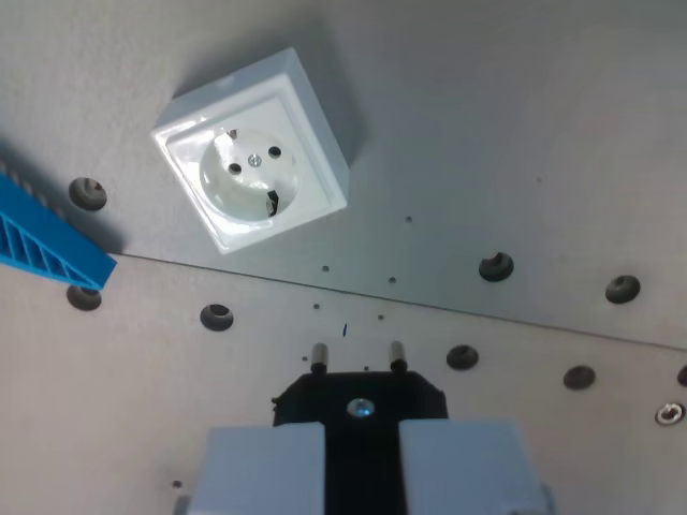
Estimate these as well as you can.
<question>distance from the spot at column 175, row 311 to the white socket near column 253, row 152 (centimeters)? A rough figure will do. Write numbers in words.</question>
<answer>eleven centimetres</answer>
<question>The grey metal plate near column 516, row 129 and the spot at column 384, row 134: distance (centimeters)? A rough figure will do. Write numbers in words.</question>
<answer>six centimetres</answer>
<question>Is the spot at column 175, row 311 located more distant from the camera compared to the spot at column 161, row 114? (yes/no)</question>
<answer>yes</answer>
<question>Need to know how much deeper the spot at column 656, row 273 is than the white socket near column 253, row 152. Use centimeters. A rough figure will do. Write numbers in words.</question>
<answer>seven centimetres</answer>
